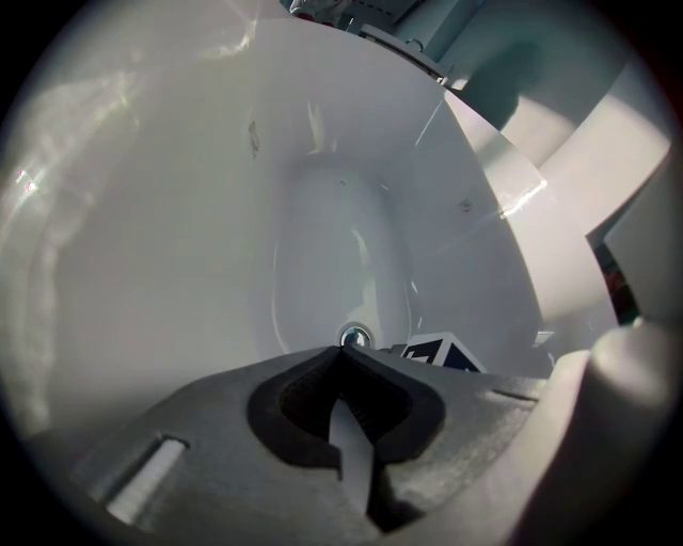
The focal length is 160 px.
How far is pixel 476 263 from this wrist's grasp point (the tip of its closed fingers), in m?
0.400

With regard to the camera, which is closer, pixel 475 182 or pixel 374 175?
pixel 475 182

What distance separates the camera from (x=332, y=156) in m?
0.523

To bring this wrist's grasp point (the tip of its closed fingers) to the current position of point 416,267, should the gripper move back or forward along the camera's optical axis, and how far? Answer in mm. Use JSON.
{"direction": "forward", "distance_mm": 330}

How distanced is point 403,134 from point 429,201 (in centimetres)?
28.1

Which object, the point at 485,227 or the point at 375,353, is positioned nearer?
the point at 375,353

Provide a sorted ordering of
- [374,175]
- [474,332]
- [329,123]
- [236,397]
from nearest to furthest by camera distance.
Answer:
[236,397]
[474,332]
[329,123]
[374,175]

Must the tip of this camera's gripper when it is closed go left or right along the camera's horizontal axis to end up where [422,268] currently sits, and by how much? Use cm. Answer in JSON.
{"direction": "right", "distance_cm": 22.3}

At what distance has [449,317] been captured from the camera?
1.152ft

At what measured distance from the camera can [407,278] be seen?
43.4cm

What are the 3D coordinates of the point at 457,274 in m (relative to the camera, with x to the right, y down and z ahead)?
(0.299, 0.009, 0.362)

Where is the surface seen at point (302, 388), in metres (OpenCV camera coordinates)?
(-0.018, 0.055, 0.065)

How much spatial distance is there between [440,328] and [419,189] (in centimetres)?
43.6

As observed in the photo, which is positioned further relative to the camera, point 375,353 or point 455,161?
point 455,161

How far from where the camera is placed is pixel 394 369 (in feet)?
0.217

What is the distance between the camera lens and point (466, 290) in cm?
33.7

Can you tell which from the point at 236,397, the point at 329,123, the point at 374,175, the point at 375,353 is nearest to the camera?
the point at 236,397

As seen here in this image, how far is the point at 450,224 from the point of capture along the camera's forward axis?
1.278 feet

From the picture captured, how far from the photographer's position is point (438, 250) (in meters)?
0.409

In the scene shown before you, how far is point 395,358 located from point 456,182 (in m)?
0.527

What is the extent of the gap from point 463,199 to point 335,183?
0.407 m

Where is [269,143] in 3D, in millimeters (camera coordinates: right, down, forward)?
(-155, -279, 279)

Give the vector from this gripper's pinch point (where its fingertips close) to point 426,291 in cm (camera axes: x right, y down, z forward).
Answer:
(22.5, 0.3, 29.7)

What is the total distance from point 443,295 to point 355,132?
598 millimetres

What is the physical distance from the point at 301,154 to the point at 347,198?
0.232 meters

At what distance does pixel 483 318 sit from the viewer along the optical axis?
292 millimetres

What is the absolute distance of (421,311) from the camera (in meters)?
0.398
